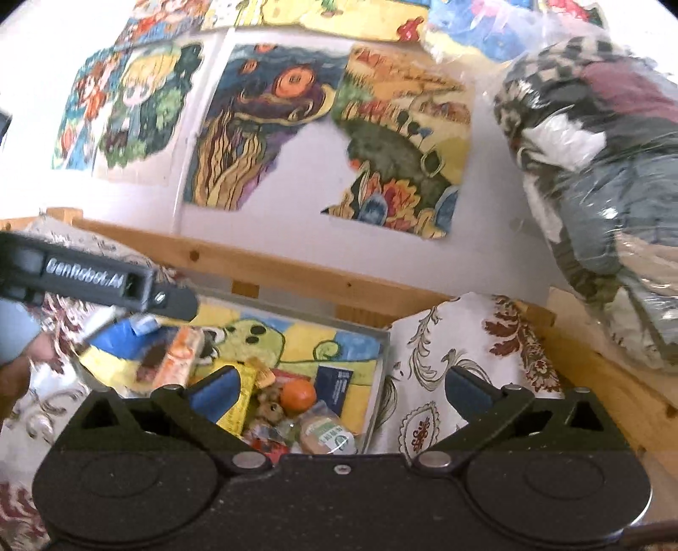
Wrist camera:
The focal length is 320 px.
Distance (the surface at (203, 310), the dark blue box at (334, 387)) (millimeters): 257
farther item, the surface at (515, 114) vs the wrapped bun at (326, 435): surface at (515, 114)
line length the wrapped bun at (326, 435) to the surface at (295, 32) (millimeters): 712
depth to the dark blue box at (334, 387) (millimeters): 364
